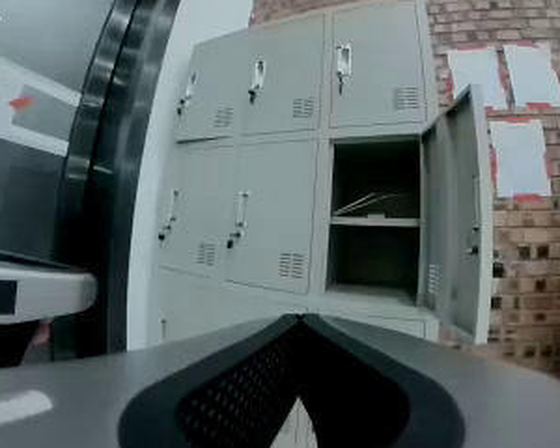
**Question:** How far into the scene is the spot at (224, 247), counting from the camera?
**Answer:** 86.4 centimetres.

**Question:** In this picture, how far from the camera is the spot at (204, 350)?
**Answer:** 8.6 centimetres.

**Question:** What's the depth of the spot at (527, 275) in this frame?
**Answer:** 78.4 centimetres.

**Question:** From this vantage point, how far off is the spot at (368, 364)?
**Answer:** 7.6 centimetres.

